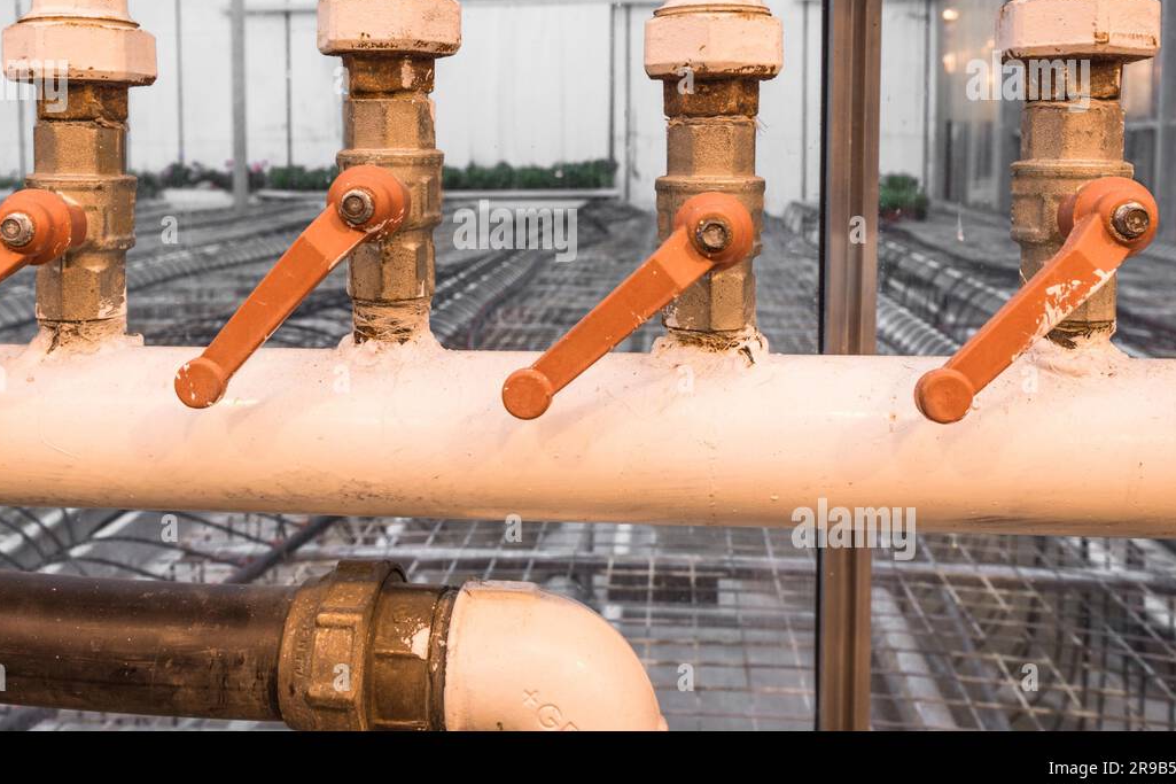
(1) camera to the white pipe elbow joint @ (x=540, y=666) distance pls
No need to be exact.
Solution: Approx. 483 millimeters
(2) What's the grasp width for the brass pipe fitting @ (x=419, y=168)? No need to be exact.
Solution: Approx. 35 millimeters
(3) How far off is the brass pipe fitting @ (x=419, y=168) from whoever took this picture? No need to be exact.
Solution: Approx. 511 millimeters
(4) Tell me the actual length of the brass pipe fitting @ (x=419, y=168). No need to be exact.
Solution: Approx. 100 millimeters
